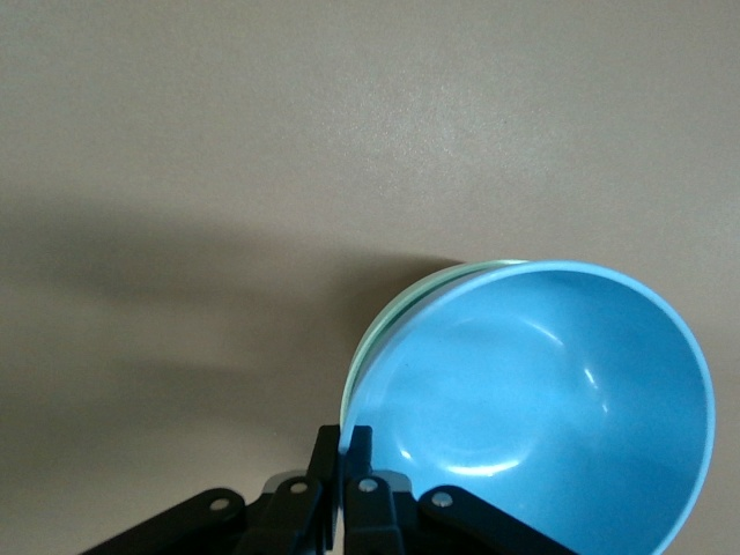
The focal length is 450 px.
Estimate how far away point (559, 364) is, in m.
0.177
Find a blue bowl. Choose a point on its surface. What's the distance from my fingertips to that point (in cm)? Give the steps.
Where the fingertips would meet: pixel (345, 451), depth ≈ 16.4 cm
Blue bowl: pixel (544, 387), depth ≈ 18.0 cm
Ahead = object depth − fingertip depth = 18.0 − 16.4 = 1.6 cm
Right of the fingertips ≈ 7.9 cm
Down from the fingertips ≈ -2.0 cm
Straight-line distance = √(ahead² + right² + down²) = √(1.6² + 7.9² + (-2.0)²) = 8.3 cm
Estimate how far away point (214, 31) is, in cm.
19.0
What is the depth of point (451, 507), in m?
0.106
